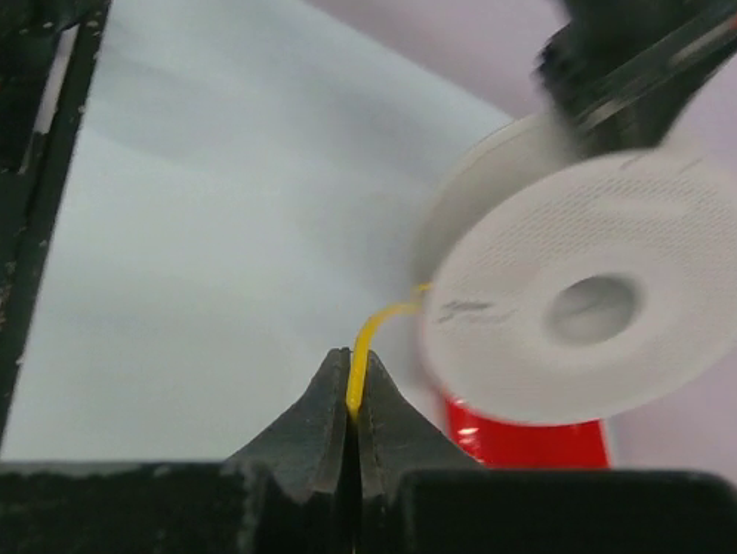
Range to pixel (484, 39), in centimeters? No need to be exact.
84
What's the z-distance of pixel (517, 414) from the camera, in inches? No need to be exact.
15
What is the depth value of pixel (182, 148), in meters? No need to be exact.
0.54
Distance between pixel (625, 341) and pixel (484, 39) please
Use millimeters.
622
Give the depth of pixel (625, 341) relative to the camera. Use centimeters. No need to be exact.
35
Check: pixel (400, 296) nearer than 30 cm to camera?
no
